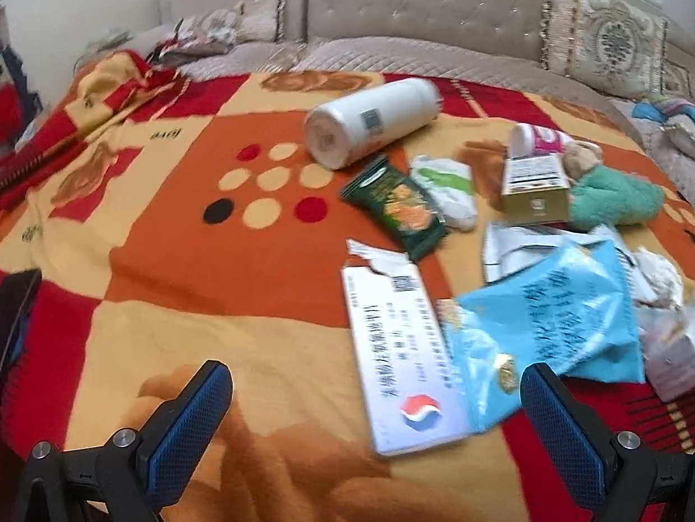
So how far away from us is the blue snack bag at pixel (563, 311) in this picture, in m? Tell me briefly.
Somewhere near 0.164m.
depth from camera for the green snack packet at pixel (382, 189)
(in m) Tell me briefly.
Looks like 0.256m.
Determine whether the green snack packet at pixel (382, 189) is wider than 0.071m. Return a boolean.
False
